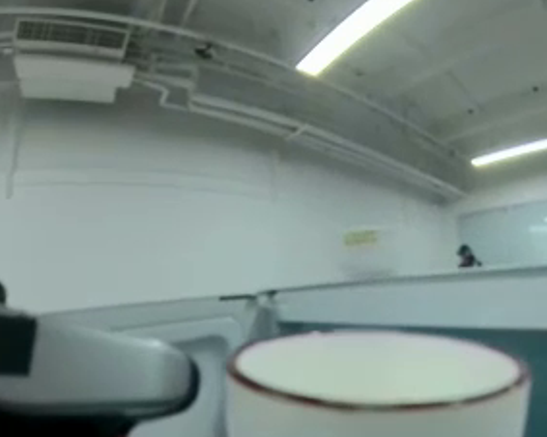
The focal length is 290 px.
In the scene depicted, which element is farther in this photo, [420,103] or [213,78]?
[420,103]

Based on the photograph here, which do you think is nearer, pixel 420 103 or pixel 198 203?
pixel 198 203

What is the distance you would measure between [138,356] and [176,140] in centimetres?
350.3

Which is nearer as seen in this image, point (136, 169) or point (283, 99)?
point (136, 169)

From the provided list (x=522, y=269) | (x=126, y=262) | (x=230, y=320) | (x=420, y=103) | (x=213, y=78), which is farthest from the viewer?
(x=420, y=103)

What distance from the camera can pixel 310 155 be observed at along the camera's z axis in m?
4.055

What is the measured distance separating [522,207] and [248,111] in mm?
4522

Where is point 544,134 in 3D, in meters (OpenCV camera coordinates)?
(4.164, -1.767, 3.616)

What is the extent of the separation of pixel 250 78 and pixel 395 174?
2.625 m

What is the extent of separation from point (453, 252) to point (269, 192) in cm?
379.9

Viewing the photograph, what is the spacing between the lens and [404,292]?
166mm

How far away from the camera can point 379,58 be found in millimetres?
3450

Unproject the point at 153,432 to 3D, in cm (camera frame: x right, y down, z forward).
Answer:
(-12.2, 17.8, 22.2)

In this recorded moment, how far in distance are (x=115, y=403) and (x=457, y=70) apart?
4.459m

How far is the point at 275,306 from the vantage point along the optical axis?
29.4cm

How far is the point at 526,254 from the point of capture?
11.916 ft

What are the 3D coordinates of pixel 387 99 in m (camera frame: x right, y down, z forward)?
(1.556, -1.836, 4.204)

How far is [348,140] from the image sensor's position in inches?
145.67

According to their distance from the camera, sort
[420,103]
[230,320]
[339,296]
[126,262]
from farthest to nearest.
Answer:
[420,103] > [126,262] > [230,320] > [339,296]

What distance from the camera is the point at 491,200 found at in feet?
14.893

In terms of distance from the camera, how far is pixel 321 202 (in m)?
3.911

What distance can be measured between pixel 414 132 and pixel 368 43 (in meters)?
1.848

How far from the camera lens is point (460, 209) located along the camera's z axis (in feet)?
16.730
